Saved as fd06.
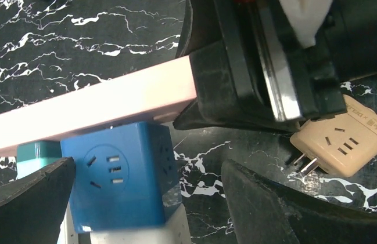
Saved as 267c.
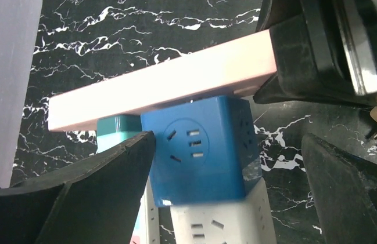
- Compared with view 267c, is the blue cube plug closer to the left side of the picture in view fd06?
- yes
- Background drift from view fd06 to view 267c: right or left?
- right
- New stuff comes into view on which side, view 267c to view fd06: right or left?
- right
